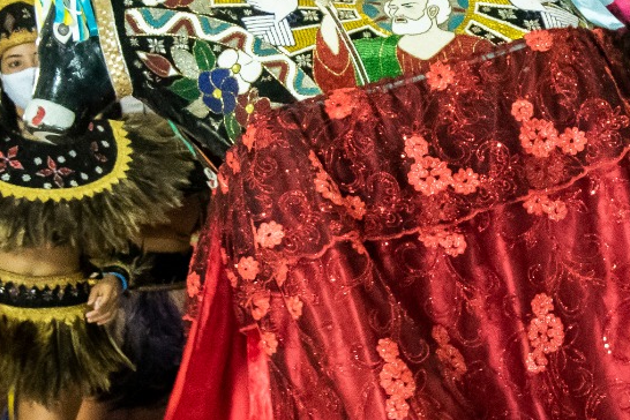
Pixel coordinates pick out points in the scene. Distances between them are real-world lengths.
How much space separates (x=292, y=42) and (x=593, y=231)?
0.64 metres

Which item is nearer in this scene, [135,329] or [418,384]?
[418,384]

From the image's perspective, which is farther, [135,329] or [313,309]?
[135,329]

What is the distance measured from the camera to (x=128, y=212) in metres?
3.51

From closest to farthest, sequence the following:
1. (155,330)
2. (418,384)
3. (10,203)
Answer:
(418,384) < (10,203) < (155,330)

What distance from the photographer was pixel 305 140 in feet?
8.24

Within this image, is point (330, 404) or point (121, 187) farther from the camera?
point (121, 187)

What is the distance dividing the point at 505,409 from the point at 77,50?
99 cm

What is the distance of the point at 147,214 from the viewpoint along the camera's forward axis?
355cm

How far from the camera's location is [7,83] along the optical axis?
3567mm

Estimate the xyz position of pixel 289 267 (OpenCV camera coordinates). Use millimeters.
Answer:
(-44, 97, 2534)

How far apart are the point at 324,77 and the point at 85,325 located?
50.8 inches

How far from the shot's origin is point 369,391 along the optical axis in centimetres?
251

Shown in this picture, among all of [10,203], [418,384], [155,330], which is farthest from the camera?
[155,330]

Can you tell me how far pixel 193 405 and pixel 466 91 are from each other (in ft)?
2.48

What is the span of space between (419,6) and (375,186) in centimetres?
34

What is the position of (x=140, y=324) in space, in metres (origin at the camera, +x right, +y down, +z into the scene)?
(-0.47, 0.31, 4.07)

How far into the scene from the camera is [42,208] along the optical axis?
3466 mm

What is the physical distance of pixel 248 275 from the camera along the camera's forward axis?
8.47ft

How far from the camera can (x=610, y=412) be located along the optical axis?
2.63 m

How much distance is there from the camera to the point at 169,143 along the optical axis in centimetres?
370

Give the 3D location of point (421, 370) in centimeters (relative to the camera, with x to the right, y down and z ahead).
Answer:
(18, 27, 254)

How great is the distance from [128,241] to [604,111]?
1404mm
